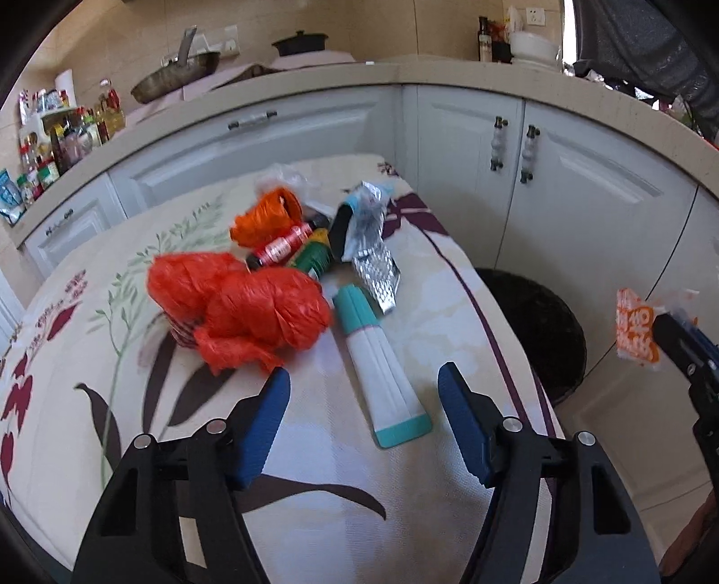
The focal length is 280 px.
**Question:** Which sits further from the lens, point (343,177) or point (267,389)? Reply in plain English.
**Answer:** The more distant is point (343,177).

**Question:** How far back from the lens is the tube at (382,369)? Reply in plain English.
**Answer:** I'd say 12.7 cm.

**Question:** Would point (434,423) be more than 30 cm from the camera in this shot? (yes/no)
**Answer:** no

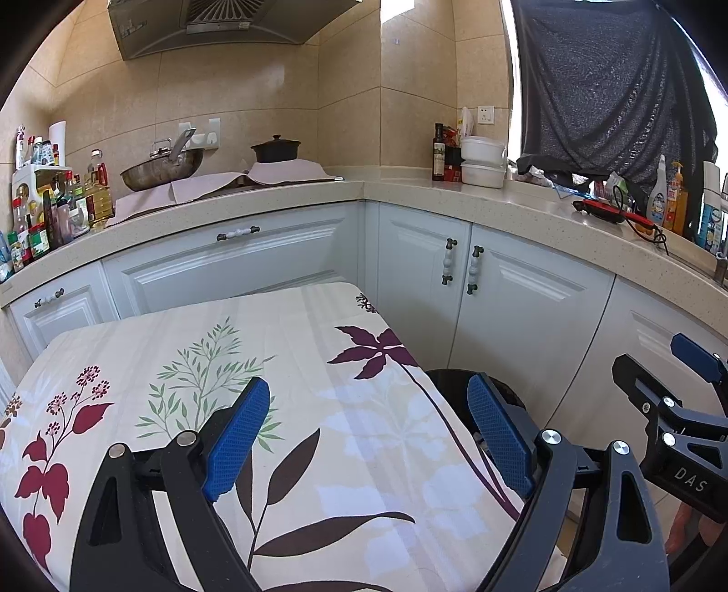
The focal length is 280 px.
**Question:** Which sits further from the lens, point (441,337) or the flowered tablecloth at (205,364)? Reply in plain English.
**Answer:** The more distant is point (441,337).

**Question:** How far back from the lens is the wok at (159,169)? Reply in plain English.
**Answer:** I'd say 57.9 cm.

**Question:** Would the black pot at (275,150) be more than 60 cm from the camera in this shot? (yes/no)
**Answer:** yes

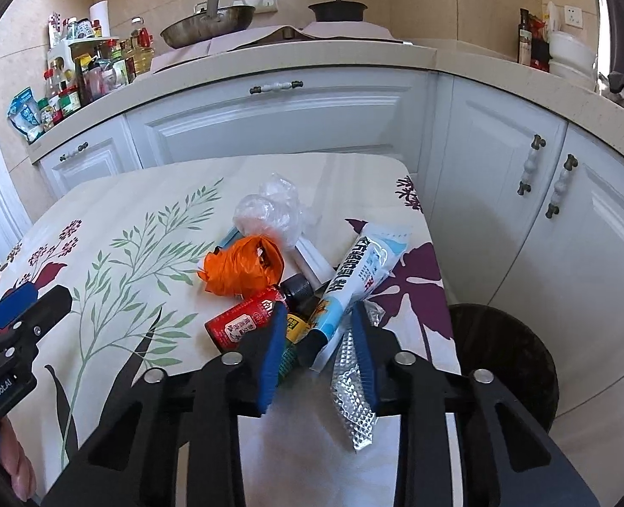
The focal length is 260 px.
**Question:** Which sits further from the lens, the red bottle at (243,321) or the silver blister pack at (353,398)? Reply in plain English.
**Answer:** The more distant is the red bottle.

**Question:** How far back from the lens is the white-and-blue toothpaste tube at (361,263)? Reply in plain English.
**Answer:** I'd say 15.1 cm.

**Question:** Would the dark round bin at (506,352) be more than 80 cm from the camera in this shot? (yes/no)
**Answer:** no

